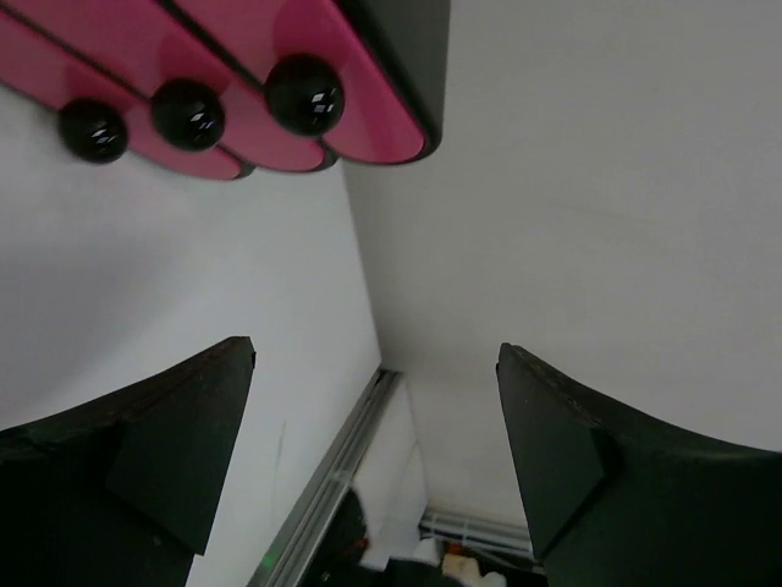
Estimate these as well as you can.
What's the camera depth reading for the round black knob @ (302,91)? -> 17.5 cm.
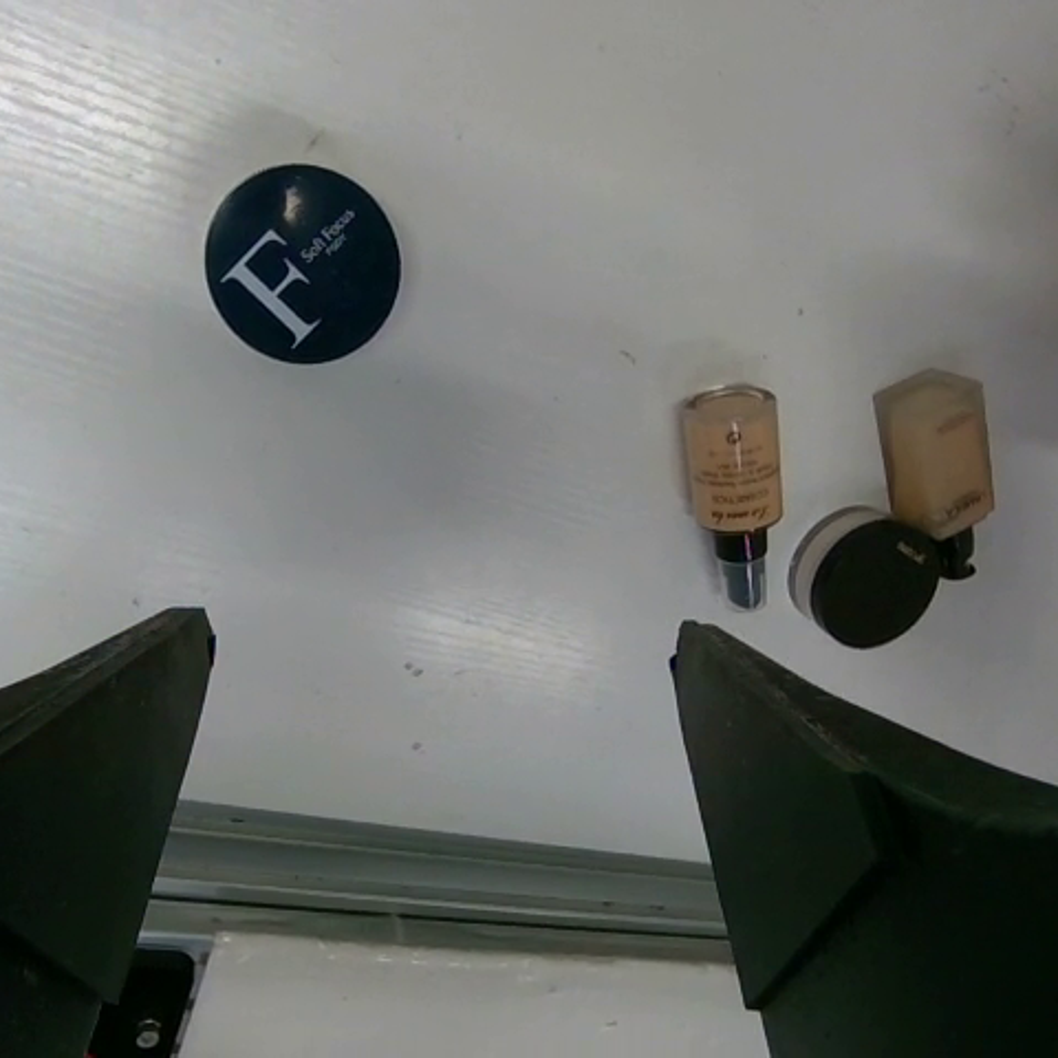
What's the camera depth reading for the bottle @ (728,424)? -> 33.6 cm.
